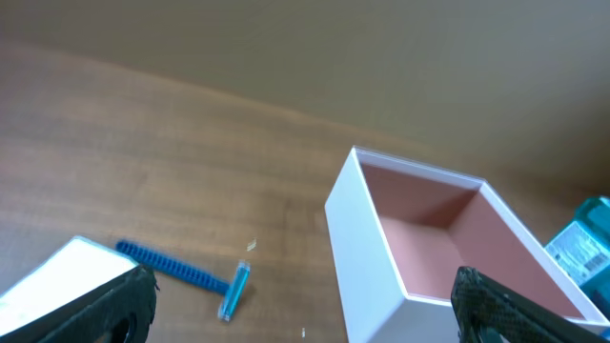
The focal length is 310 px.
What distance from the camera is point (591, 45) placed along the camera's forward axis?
22.99 inches

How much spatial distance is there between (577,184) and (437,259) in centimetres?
69.7

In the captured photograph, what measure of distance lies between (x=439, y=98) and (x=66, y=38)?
0.688 m

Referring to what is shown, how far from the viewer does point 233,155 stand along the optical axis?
0.431 meters

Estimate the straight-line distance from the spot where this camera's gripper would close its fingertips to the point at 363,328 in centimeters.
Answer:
18.1

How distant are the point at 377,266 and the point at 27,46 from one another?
24.96 inches

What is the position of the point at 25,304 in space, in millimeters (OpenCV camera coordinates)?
(-175, 83, 192)

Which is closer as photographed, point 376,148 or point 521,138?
point 376,148

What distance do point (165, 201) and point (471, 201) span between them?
37.8cm

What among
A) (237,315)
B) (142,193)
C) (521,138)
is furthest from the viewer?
(521,138)

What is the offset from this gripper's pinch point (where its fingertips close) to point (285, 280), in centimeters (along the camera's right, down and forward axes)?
(-1.8, 7.0, 20.0)

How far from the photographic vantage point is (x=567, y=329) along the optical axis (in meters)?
0.058

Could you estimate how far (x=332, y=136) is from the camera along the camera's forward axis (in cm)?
58.1

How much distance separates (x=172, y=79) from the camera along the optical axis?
56.2 centimetres

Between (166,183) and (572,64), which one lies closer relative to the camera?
(166,183)

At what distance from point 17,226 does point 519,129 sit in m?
0.855

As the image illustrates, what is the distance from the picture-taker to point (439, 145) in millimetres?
699

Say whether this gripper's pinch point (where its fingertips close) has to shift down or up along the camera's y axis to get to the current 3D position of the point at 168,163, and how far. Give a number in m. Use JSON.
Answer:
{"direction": "up", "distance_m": 0.045}

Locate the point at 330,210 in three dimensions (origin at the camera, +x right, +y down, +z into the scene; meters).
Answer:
(0.031, 0.047, 0.382)

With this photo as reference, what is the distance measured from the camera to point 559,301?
0.282 m

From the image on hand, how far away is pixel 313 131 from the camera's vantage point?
0.571 m

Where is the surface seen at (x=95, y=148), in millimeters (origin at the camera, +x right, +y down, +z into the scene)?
(-245, -28, 359)

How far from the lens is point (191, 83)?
1.873ft

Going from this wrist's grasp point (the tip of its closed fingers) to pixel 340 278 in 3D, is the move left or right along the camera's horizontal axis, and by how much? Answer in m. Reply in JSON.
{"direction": "right", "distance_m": 0.037}

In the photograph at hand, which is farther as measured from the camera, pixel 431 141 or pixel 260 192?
pixel 431 141

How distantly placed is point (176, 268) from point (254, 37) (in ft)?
1.366

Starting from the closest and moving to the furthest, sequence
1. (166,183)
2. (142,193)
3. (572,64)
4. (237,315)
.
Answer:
(237,315)
(142,193)
(166,183)
(572,64)
